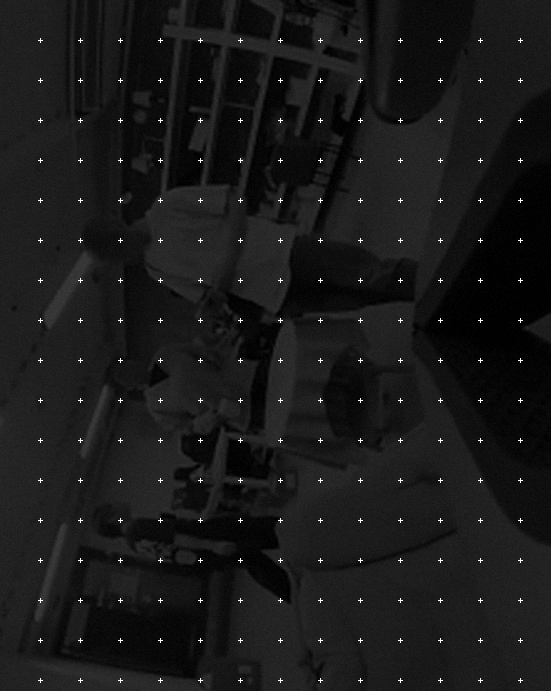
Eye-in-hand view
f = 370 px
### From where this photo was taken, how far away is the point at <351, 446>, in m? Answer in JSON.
{"estimate_m": 1.60}

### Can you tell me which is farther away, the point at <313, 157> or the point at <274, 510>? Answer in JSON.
{"estimate": "point at <274, 510>"}

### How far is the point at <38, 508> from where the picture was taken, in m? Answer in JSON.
{"estimate_m": 3.95}

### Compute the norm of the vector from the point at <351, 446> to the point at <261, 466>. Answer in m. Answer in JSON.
{"estimate_m": 2.63}

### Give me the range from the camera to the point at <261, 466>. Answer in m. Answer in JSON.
{"estimate_m": 4.02}

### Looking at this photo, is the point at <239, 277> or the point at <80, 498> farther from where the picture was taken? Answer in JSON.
{"estimate": "point at <80, 498>"}

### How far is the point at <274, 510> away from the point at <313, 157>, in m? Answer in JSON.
{"estimate_m": 3.49}

